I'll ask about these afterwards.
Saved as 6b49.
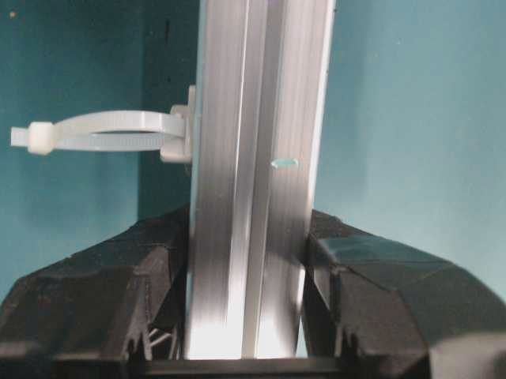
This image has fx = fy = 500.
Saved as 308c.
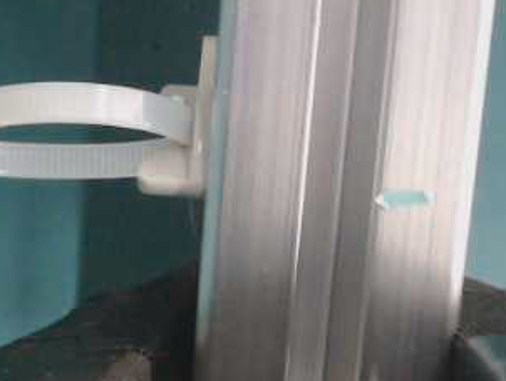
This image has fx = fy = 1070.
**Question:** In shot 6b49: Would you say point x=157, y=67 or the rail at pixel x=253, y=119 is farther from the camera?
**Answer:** Point x=157, y=67

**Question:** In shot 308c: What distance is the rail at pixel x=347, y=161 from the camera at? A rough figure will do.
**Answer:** 12 cm

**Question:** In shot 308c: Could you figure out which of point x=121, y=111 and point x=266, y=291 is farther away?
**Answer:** Point x=121, y=111

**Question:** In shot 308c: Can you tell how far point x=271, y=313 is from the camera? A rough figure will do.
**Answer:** 12 cm

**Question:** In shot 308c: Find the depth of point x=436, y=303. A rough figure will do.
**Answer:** 12 cm

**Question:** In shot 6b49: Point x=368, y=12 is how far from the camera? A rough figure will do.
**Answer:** 17 cm

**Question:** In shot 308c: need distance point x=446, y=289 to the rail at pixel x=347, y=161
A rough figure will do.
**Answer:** 2 cm

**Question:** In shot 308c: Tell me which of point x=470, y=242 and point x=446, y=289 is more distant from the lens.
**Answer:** Point x=470, y=242

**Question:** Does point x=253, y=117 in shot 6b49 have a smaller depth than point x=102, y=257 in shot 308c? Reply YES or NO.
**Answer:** YES

